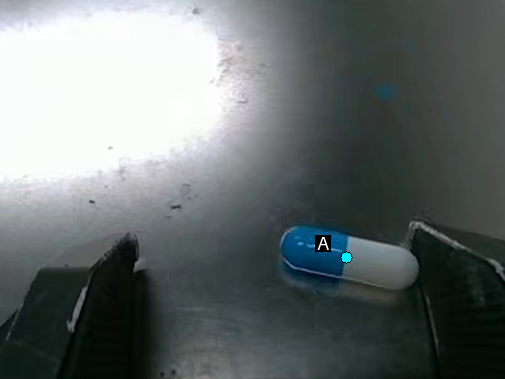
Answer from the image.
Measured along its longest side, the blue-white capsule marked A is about 2 cm.
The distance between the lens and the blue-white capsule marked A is 10 cm.
